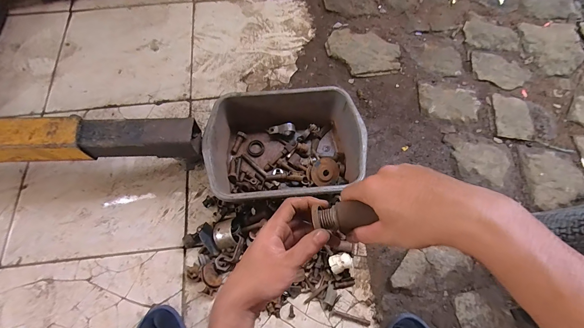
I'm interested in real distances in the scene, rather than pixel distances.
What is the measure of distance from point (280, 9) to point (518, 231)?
3.125 feet

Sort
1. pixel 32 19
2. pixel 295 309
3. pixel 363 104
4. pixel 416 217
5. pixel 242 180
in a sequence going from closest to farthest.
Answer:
pixel 416 217 < pixel 295 309 < pixel 242 180 < pixel 363 104 < pixel 32 19

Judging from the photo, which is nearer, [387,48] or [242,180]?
[242,180]

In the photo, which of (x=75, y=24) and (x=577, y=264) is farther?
(x=75, y=24)

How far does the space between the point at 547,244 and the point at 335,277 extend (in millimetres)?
471

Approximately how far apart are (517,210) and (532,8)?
3.520 feet

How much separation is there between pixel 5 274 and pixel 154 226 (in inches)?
12.39

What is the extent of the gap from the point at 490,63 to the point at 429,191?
2.693 feet

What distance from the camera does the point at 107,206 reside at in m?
0.678

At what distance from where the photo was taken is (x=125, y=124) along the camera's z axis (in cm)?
59.1

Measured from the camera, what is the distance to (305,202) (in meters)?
0.325

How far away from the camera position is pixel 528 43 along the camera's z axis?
0.857 meters

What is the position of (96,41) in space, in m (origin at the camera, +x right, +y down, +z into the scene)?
(-0.599, -0.375, 0.881)

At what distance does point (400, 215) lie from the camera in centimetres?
24.2

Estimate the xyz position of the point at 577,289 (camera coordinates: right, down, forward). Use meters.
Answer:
(0.167, 0.074, 0.169)

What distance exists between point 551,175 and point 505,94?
0.251 m

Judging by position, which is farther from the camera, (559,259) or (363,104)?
(363,104)

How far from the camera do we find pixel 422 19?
2.955 ft

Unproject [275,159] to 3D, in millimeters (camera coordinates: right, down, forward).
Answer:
(-42, -12, 718)

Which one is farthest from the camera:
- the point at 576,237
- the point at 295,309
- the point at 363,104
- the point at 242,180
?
the point at 363,104

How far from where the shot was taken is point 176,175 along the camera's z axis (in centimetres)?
71.8

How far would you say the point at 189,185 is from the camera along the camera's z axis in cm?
70.6

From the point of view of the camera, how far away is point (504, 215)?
19.8 cm
